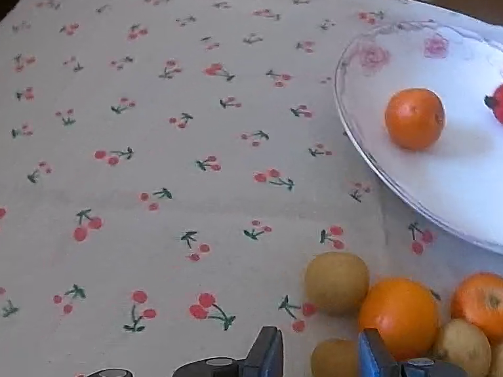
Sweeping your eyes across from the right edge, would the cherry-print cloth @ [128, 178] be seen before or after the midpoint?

after

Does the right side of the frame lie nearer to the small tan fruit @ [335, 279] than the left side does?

yes

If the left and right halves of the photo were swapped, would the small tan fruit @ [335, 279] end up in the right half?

no

